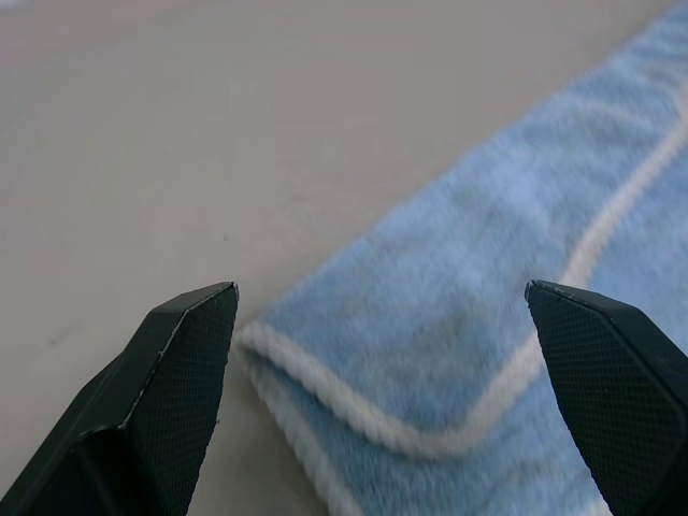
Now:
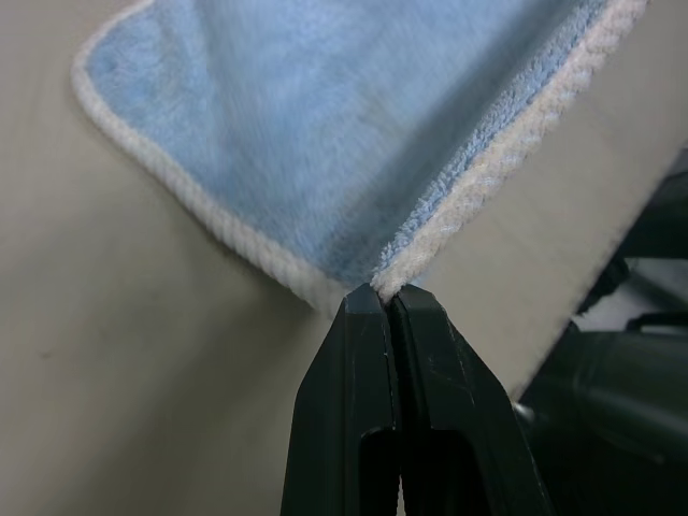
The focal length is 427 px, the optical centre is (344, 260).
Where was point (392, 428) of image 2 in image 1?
on the gripper
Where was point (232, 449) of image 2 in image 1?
out of view
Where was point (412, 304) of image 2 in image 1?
on the gripper
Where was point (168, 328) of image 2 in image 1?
out of view
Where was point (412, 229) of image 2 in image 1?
moved
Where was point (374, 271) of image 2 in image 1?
moved
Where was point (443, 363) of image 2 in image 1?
on the gripper
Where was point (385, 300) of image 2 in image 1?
on the gripper
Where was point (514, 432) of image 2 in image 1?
on the gripper
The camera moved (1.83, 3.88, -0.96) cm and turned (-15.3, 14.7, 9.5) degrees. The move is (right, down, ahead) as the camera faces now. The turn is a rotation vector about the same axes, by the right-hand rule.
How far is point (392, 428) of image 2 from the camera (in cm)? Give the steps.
In image 1: it moves with the camera, so can't triangulate
Depth ≈ 5.7 cm
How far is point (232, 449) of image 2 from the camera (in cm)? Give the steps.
In image 1: out of view, so can't triangulate
Depth ≈ 12.3 cm
